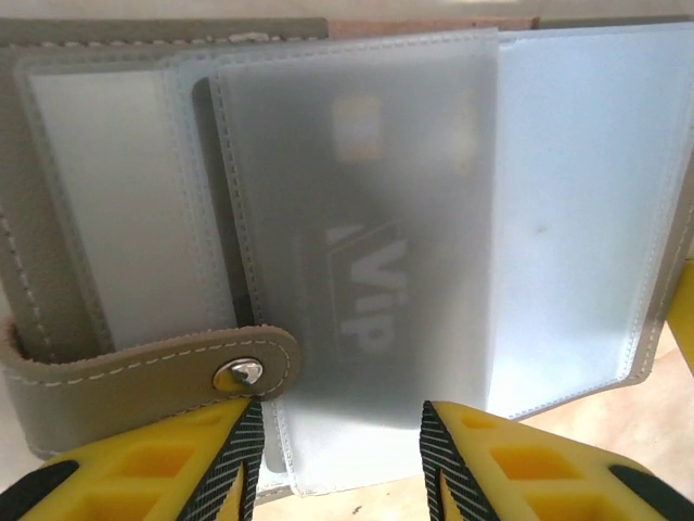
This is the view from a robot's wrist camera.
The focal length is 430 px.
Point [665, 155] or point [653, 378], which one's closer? It looks like point [665, 155] is nearer.
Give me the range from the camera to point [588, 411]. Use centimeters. Estimated at 13.8 centimeters.
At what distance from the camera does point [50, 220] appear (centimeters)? It's roughly 6.8 centimeters from the lens.
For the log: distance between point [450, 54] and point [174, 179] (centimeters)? The distance is about 5.4 centimeters.
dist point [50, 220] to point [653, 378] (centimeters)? They're about 17.9 centimeters apart.
